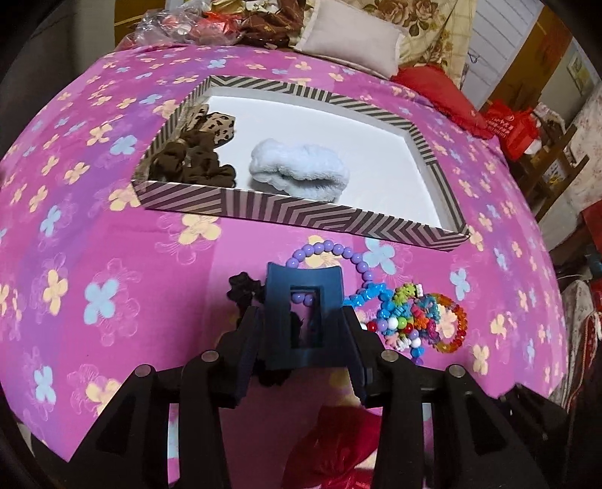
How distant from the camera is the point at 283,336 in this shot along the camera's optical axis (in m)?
0.122

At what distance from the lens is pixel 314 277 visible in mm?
143

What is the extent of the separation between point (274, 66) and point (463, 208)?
0.476 metres

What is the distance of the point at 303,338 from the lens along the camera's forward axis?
145 mm

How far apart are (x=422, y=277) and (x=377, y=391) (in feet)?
0.580

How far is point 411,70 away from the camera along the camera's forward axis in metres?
0.610

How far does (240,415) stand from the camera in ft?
0.399

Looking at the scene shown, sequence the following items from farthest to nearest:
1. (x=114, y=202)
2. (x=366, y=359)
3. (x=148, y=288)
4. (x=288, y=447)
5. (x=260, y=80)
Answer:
(x=260, y=80), (x=114, y=202), (x=148, y=288), (x=288, y=447), (x=366, y=359)

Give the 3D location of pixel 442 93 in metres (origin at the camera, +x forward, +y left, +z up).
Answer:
(0.544, -0.486, 0.549)

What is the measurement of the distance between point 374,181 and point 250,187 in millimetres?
143

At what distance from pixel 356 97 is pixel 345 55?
18.44 inches

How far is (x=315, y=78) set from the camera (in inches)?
14.59

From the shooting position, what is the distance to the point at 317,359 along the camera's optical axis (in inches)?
4.81

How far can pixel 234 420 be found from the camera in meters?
0.119

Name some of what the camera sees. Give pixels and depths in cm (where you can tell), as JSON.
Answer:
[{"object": "chevron-striped box", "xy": [301, 211], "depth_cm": 17.6}, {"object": "black hair tie", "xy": [243, 288]}, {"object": "brown scrunchie", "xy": [192, 162], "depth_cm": 17.1}, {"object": "leopard scrunchie", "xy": [220, 126], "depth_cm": 20.5}, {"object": "pale blue fluffy band", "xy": [297, 169]}]

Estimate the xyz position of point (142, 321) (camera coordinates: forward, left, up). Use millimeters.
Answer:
(132, 114, -49)

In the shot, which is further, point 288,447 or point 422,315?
point 422,315

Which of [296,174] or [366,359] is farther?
[296,174]
